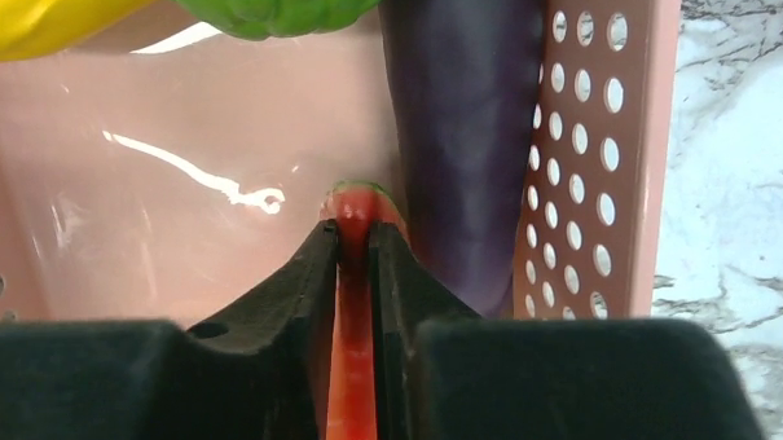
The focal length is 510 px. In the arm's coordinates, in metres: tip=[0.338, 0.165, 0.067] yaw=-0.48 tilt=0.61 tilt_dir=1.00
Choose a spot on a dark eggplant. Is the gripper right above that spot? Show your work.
Dark eggplant: pixel (462, 16)
Spot straight below the gripper: (362, 234)
Gap right in the image ≈ 0.029 m
Gap up in the image ≈ 0.060 m
Image right, in the arm's axes = (cos(yaw), sin(yaw)) = (cos(-0.48), sin(-0.48)) = (0.887, -0.462)
Image up, in the arm's axes = (-sin(yaw), cos(yaw)) = (0.462, 0.887)
Move = gap right × image right + gap up × image up = 0.029 × (0.887, -0.462) + 0.060 × (0.462, 0.887) = (0.053, 0.040) m
New position = tip + move = (0.338, 0.165) + (0.053, 0.040) = (0.391, 0.205) m
Length of the move = √(0.053² + 0.040²) = 0.066 m
Lined up (within 0.02 m)? 0.066 ≥ 0.02, so no
